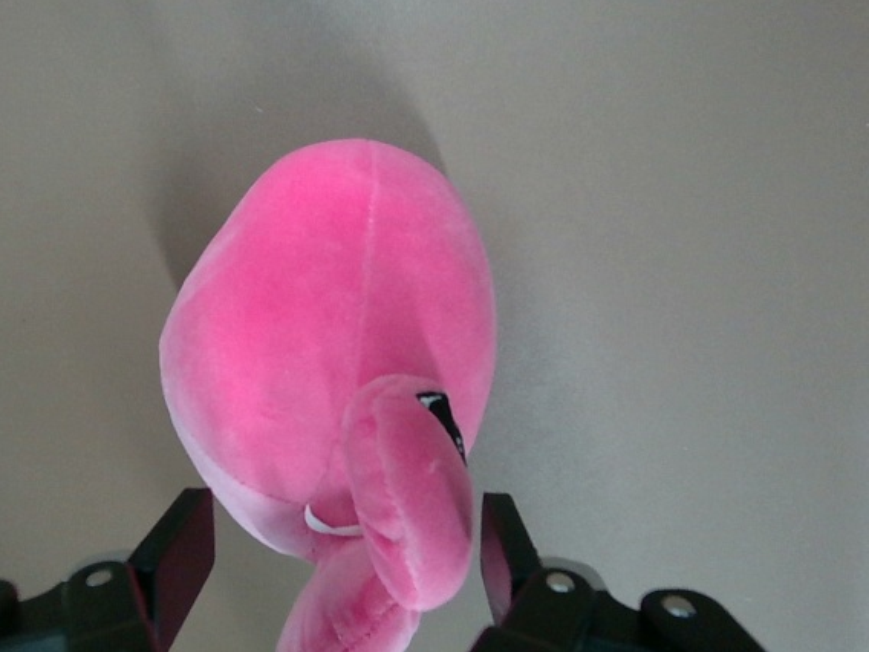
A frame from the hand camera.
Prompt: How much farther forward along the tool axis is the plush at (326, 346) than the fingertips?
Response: Projected onto the approach axis, the distance from the fingertips to the plush at (326, 346) comes to 0.9 inches.

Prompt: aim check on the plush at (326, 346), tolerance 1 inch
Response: No.

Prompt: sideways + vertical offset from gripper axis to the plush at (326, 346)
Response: To center the plush at (326, 346) on the tool axis, the gripper moves 0.3 inches left and 2.0 inches up.

